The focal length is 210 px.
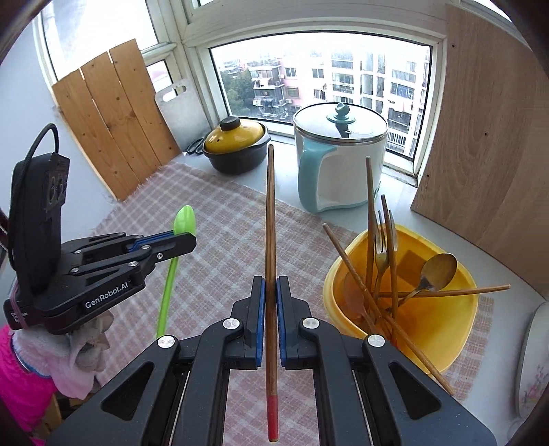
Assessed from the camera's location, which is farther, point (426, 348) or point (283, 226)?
point (283, 226)

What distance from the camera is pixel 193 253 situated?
376mm

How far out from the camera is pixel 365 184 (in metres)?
0.333

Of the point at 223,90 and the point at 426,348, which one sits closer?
the point at 426,348

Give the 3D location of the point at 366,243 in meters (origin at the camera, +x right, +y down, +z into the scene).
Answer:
(0.092, 0.014, 0.188)

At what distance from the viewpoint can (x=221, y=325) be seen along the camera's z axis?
0.253 ft

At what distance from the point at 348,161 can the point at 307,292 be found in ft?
0.673

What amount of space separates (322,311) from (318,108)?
1.158 feet

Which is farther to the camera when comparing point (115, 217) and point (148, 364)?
point (115, 217)

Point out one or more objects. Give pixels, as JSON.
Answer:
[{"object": "chopstick", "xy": [270, 213]}, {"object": "yellow holder", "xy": [446, 329]}]

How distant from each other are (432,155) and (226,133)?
1.408ft

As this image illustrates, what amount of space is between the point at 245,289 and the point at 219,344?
259 millimetres

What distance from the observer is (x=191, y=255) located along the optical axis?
0.375 meters

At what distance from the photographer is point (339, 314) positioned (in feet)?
0.467

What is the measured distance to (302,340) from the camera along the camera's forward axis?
7.3cm

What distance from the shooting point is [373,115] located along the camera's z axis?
31.6 cm

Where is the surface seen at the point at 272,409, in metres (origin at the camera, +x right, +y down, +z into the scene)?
(0.001, 0.107, 0.091)

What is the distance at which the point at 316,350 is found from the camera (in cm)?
6.7
